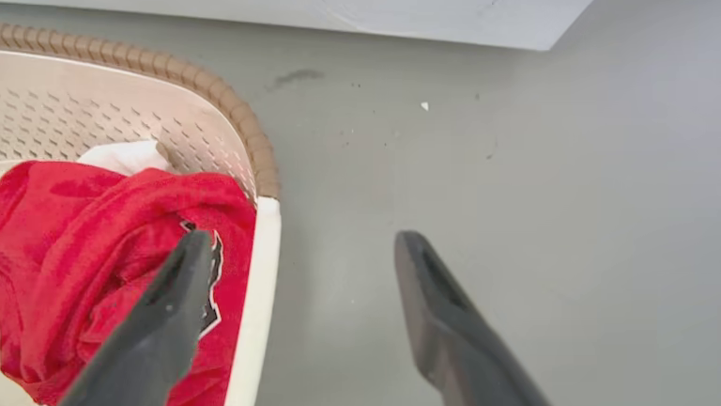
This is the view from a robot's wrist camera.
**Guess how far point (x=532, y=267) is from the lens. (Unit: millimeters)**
342 mm.

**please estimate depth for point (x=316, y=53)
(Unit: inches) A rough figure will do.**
15 in.

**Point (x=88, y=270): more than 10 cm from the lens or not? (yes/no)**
Yes.

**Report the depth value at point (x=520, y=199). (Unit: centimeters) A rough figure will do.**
35 cm.

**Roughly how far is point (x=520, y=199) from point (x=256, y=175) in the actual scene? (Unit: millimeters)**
213 mm.

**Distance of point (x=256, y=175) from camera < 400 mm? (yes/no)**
Yes.

